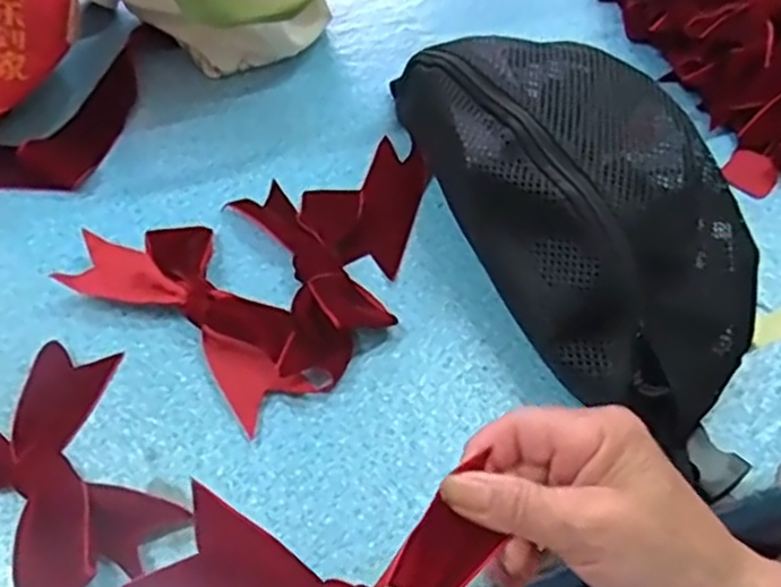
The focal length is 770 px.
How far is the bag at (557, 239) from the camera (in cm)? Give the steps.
Edge pixels: (458, 39), (725, 494)
True size ≈ 30.3 cm
Size in the image = √((725 − 458)² + (494 − 39)²) = 528 px
Depth = focal length × true size / size in the image = 770 × 30.3 / 528 = 44.2 cm
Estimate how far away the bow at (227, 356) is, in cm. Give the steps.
Edge pixels: (85, 230), (288, 393)
True size ≈ 14.6 cm
Size in the image = √((288 − 85)² + (393 − 230)²) = 260 px
Depth = focal length × true size / size in the image = 770 × 14.6 / 260 = 43.2 cm
